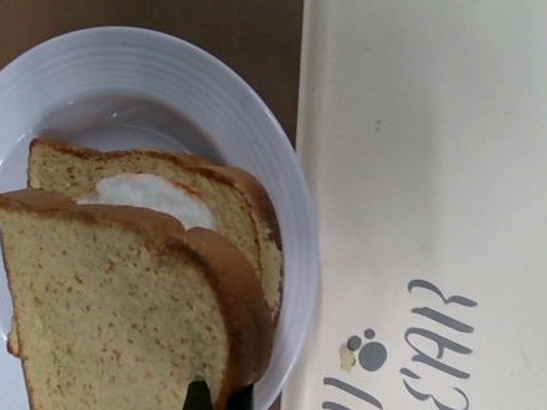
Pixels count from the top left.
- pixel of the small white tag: No small white tag visible.
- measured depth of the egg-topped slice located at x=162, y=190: 22.0 cm.
